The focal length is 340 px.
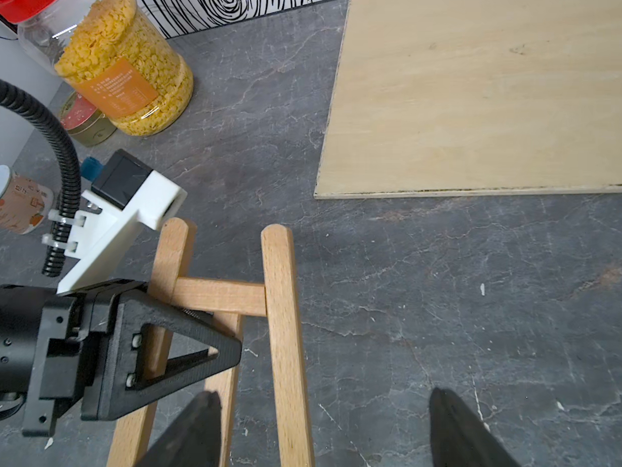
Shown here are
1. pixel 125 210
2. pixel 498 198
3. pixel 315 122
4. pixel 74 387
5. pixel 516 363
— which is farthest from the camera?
pixel 315 122

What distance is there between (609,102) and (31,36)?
581 millimetres

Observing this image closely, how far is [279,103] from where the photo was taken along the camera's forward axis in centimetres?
43.5

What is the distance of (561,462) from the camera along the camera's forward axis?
0.213 meters

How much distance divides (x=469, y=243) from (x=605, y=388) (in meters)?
0.122

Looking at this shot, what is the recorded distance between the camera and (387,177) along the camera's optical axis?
12.90 inches

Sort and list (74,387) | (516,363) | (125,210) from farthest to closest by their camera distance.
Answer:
(516,363) > (125,210) > (74,387)

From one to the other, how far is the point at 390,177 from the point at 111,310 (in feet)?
0.809

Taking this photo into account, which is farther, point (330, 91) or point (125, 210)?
point (330, 91)

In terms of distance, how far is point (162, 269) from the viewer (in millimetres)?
230

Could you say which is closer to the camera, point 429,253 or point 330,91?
point 429,253

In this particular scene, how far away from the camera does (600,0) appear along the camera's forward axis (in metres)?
0.309

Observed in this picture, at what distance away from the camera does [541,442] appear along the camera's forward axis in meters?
0.219

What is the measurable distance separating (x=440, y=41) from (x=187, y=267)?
34.4 centimetres

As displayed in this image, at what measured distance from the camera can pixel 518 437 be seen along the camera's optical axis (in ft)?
0.738

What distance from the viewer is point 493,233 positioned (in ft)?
0.910

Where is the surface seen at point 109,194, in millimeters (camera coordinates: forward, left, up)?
(218, 126, 23)

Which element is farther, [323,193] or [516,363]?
[323,193]

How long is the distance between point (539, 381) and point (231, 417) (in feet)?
0.690

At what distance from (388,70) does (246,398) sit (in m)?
0.347

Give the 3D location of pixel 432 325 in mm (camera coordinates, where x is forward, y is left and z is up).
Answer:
(269, -97, -67)

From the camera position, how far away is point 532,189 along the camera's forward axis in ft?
0.895

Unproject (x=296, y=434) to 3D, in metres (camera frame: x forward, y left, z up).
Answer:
(0.202, 0.008, -0.107)
